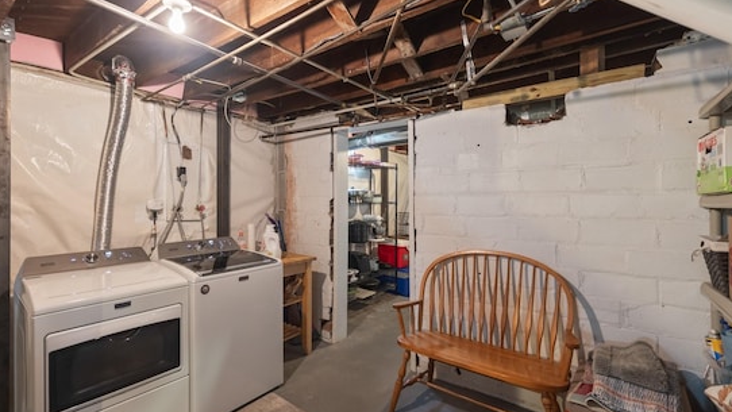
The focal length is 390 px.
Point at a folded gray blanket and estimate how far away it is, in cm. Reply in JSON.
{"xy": [636, 387], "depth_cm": 152.7}
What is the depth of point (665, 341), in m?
1.710
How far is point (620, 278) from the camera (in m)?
1.803
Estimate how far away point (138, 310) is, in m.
1.724
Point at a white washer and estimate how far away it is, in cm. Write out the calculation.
Location: (230, 324)
Edges: (223, 238), (235, 408)
Size in the image = √((235 - 223)² + (408 - 238)²) = 170 px
Real size ≈ 92.5 cm
Depth = focal length · real size / size in the image = 390 · 92.5 / 170 = 212.2 cm
